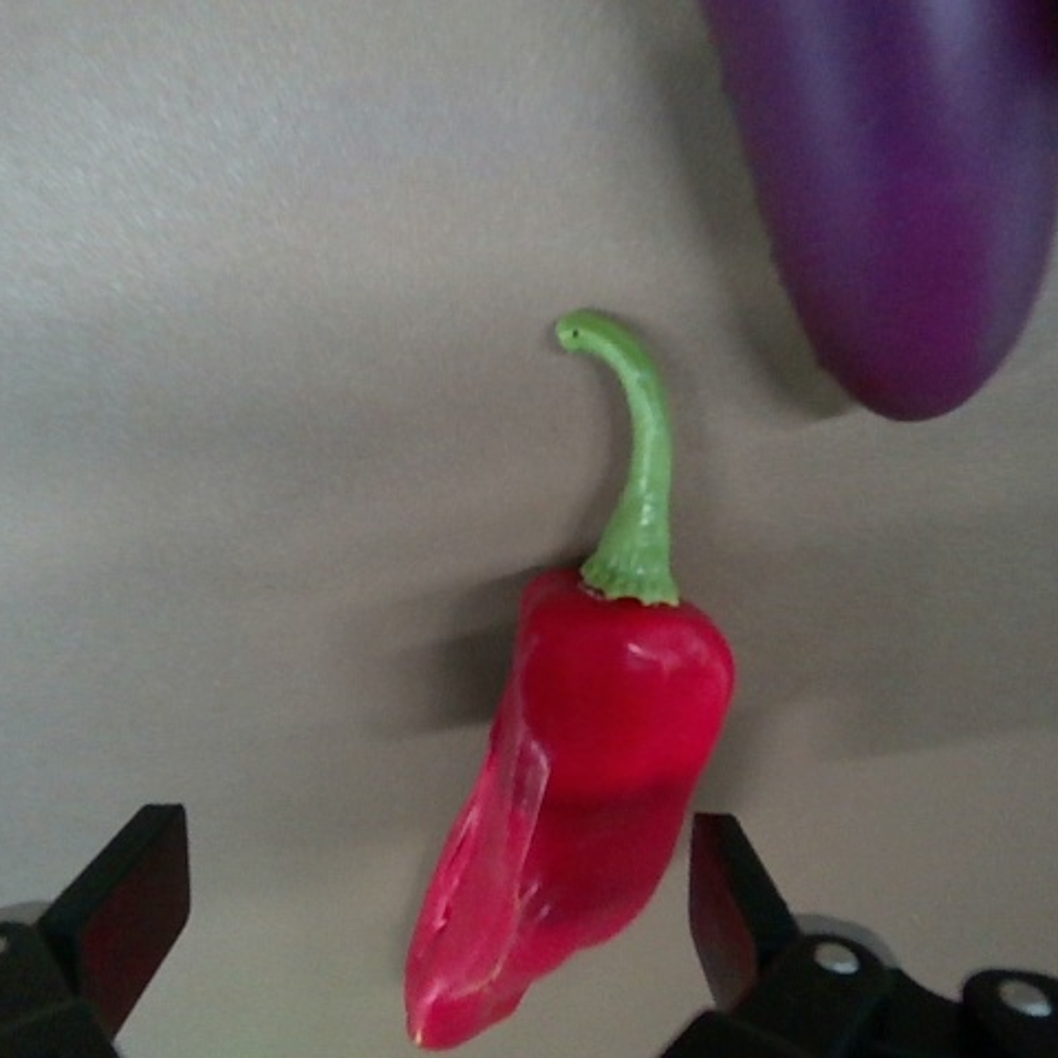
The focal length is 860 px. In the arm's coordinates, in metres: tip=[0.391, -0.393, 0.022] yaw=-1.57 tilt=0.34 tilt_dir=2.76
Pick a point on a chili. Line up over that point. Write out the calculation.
Chili: pixel (578, 805)
Going straight down, the gripper lands at: (465, 760)
Offset right in the image: about 0.026 m
Offset up in the image: about 0.021 m (measured in the arm's xy plane; from this camera angle, the point appears below the landing spot)
Image right, in the arm's axes = (cos(yaw), sin(yaw)) = (cos(-1.57), sin(-1.57)) = (0.001, -1.000)
Image up, in the arm's axes = (-sin(yaw), cos(yaw)) = (1.000, 0.001)
Move = offset right * image right + offset up * image up = 0.026 * (0.001, -1.000) + 0.021 * (1.000, 0.001) = (0.021, -0.026) m
Target = tip + move = (0.391, -0.393) + (0.021, -0.026) = (0.412, -0.419) m
Distance to move = sqrt(0.021^2 + (-0.026)^2) = 0.033 m
Already lined up (within 0.02 m)? 0.033 >= 0.02, so no
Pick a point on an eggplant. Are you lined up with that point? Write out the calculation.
Eggplant: pixel (895, 190)
Going straight down, the gripper lands at: (465, 760)
Offset right in the image: about 0.063 m
Offset up in the image: about 0.119 m
Image right, in the arm's axes = (cos(yaw), sin(yaw)) = (cos(-1.57), sin(-1.57)) = (0.001, -1.000)
Image up, in the arm's axes = (-sin(yaw), cos(yaw)) = (1.000, 0.001)
Move = offset right * image right + offset up * image up = 0.063 * (0.001, -1.000) + 0.119 * (1.000, 0.001) = (0.119, -0.063) m
Target = tip + move = (0.391, -0.393) + (0.119, -0.063) = (0.510, -0.456) m
Distance to move = sqrt(0.119^2 + (-0.063)^2) = 0.135 m
Lined up (within 0.02 m)? 0.135 >= 0.02, so no
